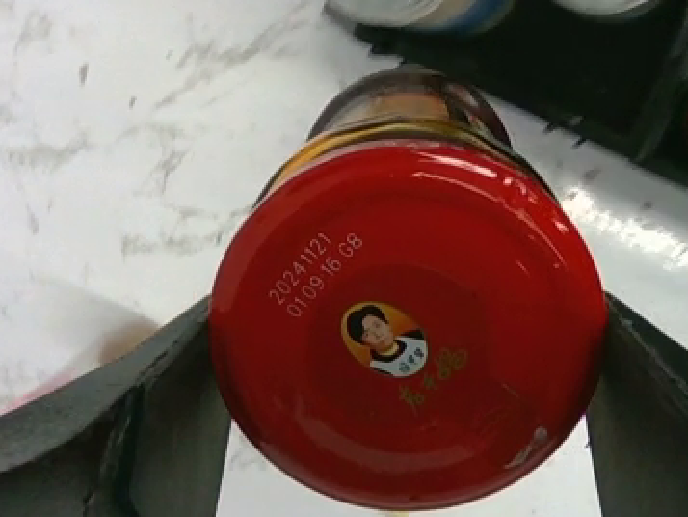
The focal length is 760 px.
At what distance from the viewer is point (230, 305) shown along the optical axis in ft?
0.406

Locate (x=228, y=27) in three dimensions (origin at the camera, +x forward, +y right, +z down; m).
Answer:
(0.447, -0.068, -0.136)

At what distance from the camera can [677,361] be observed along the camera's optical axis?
9.9 cm

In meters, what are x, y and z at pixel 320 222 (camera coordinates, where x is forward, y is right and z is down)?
(0.118, -0.003, -0.006)

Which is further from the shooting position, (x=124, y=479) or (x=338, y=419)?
(x=338, y=419)

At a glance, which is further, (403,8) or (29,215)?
(29,215)

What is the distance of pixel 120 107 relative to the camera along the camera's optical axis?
0.485m

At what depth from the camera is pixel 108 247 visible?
514mm

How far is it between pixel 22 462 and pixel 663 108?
290 mm

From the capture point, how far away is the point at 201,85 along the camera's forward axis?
1.518 ft

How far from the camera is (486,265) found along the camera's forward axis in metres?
0.117

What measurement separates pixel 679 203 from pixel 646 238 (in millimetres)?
25

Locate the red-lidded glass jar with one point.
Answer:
(409, 325)

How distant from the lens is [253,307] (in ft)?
0.404

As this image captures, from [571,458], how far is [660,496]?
14.70 inches

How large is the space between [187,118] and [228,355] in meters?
0.368

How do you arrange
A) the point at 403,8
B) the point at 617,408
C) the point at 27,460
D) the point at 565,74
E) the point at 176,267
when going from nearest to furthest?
1. the point at 27,460
2. the point at 617,408
3. the point at 403,8
4. the point at 565,74
5. the point at 176,267

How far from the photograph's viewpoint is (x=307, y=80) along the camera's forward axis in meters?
0.439
